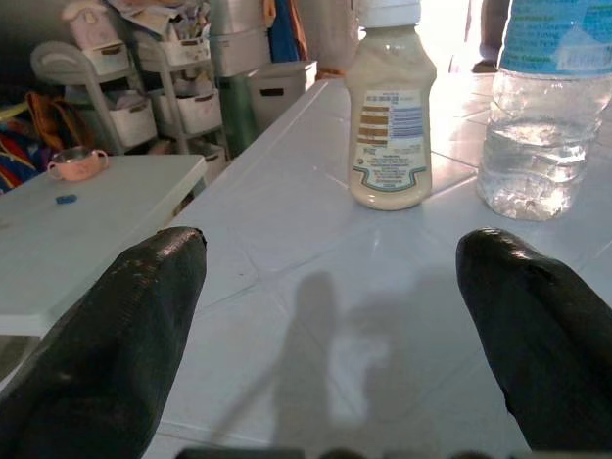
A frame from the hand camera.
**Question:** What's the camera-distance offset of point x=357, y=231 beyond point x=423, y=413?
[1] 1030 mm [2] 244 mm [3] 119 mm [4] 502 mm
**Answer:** [3] 119 mm

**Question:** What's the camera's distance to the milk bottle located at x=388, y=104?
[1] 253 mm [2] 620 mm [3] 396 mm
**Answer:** [1] 253 mm

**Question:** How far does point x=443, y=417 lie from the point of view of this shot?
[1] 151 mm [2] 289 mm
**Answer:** [1] 151 mm

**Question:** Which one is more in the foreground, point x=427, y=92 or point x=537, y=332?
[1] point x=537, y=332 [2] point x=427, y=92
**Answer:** [1] point x=537, y=332

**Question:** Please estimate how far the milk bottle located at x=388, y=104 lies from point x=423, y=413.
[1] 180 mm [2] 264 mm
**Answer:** [1] 180 mm

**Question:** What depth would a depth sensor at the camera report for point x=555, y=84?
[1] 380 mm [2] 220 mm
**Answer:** [2] 220 mm

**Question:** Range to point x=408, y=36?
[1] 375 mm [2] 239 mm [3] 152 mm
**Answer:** [2] 239 mm

